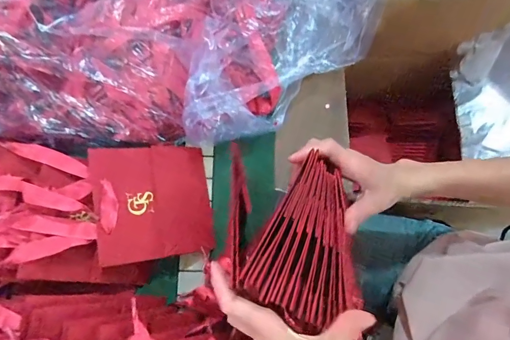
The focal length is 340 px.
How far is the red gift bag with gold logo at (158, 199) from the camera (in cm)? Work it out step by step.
Endpoints: (94, 207), (211, 207)
True size: about 14.5 cm
Apparent size = 211 - 94 = 117 px
Distance from the camera = focal length * true size / apparent size = 340 * 14.5 / 117 = 42.1 cm
